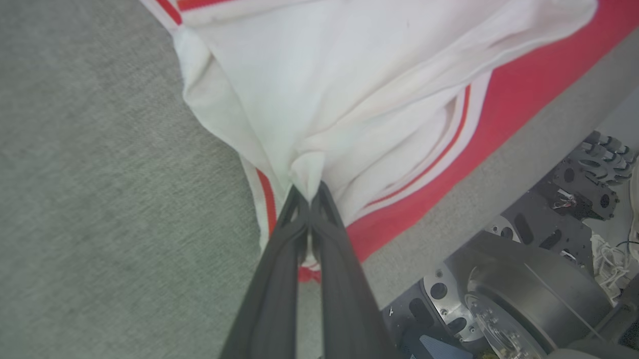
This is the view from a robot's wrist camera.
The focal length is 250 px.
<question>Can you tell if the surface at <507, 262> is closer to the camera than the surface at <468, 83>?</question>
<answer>nope</answer>
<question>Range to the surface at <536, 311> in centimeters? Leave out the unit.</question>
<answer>25.7</answer>
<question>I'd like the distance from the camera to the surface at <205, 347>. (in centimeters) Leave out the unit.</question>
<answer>12.4</answer>
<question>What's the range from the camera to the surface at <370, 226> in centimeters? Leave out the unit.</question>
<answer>13.4</answer>
